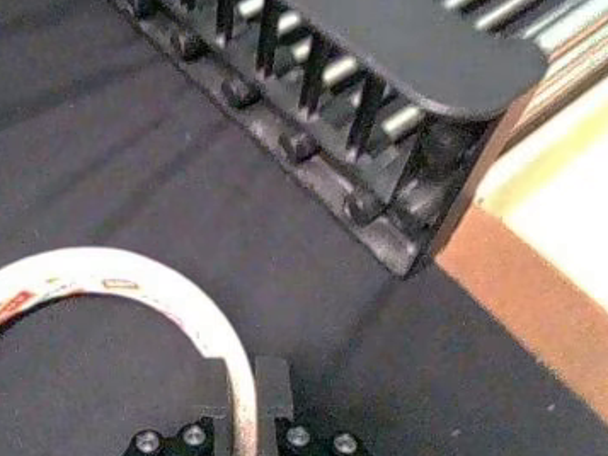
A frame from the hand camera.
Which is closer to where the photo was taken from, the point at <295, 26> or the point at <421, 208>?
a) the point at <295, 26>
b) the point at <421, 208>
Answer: b
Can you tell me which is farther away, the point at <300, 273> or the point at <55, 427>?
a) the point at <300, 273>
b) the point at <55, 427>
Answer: a
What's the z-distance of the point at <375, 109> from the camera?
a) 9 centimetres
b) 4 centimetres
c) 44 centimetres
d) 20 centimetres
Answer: d
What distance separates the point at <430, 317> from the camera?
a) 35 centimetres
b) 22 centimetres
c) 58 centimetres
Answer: b
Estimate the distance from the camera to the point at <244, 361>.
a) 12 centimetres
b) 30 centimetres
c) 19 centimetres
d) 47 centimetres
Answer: c
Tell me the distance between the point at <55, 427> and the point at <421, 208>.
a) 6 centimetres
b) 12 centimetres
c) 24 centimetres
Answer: b
